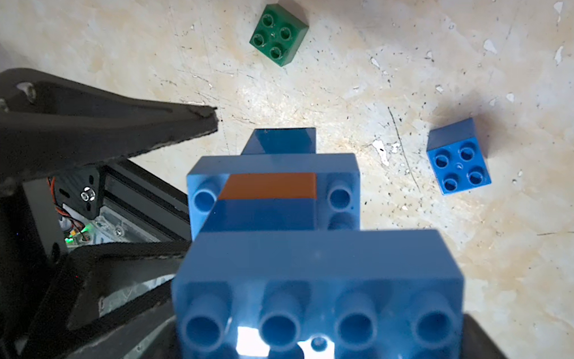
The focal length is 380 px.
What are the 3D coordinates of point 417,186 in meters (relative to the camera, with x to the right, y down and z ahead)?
(0.104, 0.004, 0.297)

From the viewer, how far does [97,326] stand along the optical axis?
15.0 centimetres

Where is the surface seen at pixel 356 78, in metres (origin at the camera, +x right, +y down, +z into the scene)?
(0.054, -0.073, 0.282)

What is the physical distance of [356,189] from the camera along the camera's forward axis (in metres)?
0.14

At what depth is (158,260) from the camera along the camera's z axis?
0.586ft

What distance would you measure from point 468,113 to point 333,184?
6.83 inches

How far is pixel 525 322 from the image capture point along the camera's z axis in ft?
1.00

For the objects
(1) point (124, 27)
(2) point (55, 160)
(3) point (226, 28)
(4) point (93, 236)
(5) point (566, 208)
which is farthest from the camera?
(4) point (93, 236)

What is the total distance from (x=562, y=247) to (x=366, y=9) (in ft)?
0.70

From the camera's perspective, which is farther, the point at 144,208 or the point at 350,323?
the point at 144,208

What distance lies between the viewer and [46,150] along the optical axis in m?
0.12

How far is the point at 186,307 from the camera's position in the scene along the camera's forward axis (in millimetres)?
89

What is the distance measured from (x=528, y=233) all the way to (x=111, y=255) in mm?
274

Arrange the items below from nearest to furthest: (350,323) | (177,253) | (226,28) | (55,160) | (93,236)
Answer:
(350,323)
(55,160)
(177,253)
(226,28)
(93,236)

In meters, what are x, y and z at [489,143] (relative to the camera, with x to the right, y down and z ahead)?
(0.146, -0.025, 0.262)

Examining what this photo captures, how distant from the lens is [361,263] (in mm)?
89

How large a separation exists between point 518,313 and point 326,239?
0.931 feet

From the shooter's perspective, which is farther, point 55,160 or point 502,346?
point 502,346

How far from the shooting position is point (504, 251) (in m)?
0.29

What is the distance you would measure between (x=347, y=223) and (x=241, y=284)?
0.07 m

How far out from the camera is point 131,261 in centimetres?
18.2

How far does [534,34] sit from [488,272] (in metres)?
0.17

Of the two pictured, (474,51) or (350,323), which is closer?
(350,323)
